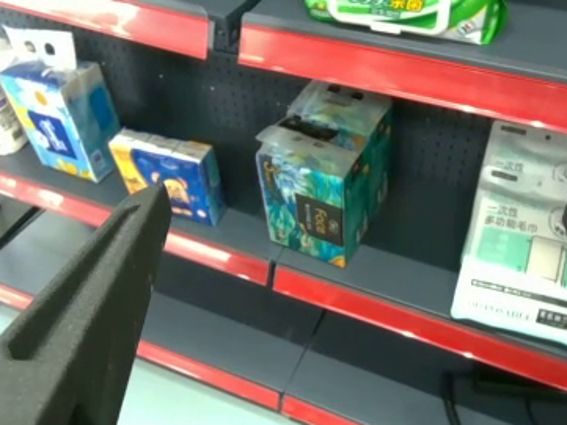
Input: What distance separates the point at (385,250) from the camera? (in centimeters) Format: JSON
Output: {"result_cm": 77.7}
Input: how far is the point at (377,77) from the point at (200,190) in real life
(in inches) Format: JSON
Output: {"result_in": 14.8}
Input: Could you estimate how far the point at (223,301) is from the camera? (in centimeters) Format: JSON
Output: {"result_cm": 111.5}
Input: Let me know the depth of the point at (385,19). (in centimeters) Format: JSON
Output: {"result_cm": 46.3}
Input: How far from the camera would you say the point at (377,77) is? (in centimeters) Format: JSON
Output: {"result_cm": 47.2}
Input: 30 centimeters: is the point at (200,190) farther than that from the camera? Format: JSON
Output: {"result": true}
